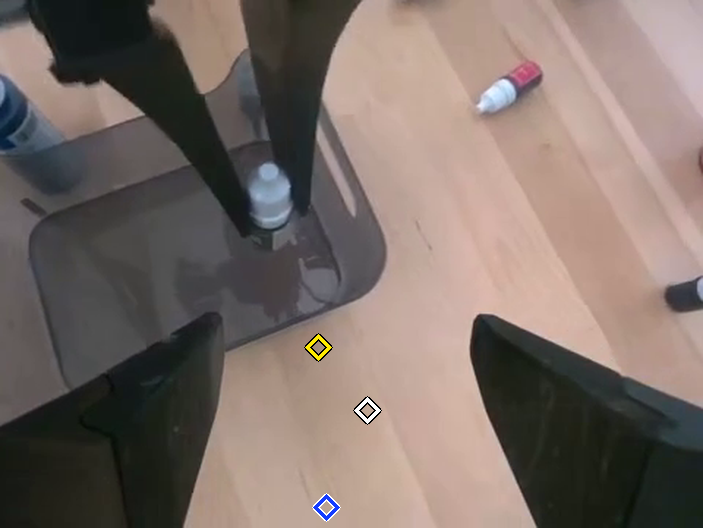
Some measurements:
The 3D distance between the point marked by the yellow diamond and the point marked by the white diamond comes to 45 millimetres.
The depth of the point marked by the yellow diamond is 282 millimetres.
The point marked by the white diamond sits 276 millimetres from the camera.
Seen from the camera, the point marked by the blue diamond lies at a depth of 261 millimetres.
